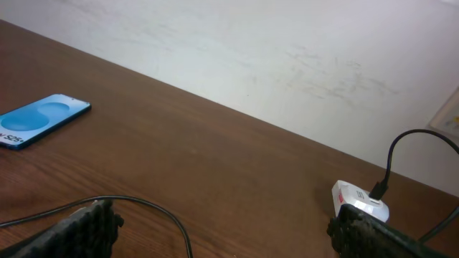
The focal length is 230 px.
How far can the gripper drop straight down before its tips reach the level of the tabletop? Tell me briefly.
The tool tip's height over the tabletop is 0.175 m.

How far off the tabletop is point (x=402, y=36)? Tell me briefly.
Point (x=402, y=36) is 0.292 m above the tabletop.

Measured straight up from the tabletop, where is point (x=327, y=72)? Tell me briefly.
Measured up from the tabletop, point (x=327, y=72) is at 0.174 m.

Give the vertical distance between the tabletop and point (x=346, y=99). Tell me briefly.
Relative to the tabletop, the height of point (x=346, y=99) is 0.132 m.

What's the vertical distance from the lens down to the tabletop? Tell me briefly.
The lens's height over the tabletop is 0.249 m.

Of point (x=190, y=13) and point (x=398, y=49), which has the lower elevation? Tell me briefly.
The one that's lower is point (x=190, y=13).

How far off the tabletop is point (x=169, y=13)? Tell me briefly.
Point (x=169, y=13) is 0.181 m above the tabletop.

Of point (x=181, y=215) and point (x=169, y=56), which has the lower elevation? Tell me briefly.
The one that's lower is point (x=181, y=215).

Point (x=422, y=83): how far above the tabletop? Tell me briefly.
Measured up from the tabletop, point (x=422, y=83) is at 0.220 m.

